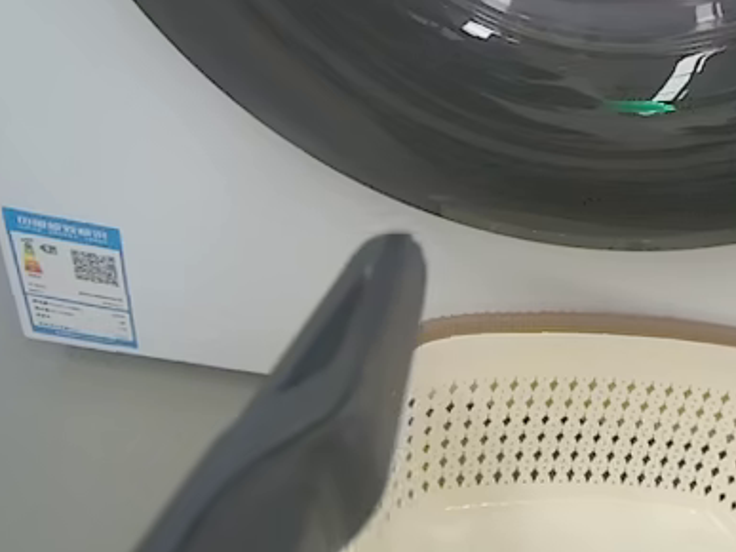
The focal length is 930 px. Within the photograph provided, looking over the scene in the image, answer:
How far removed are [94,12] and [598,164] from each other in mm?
260

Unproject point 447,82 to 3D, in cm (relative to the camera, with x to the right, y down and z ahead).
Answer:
(3.7, -9.0, 43.9)

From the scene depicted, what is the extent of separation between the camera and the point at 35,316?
67.1 centimetres

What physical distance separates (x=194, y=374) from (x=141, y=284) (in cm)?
9.6

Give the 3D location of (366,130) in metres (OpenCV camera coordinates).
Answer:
(0.000, -0.069, 0.458)

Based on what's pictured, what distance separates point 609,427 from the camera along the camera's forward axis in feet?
1.979

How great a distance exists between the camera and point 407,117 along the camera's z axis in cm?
44.9

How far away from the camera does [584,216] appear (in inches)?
17.93

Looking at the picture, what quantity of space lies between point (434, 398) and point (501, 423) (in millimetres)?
52

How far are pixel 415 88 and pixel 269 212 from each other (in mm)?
151

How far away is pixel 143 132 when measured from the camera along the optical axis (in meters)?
0.540

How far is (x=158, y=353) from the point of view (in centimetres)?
67.5

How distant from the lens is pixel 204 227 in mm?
581

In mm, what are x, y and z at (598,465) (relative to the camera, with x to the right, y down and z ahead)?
(153, 129, 623)

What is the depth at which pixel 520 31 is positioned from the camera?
1.461 feet

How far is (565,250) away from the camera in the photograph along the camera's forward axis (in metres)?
0.536
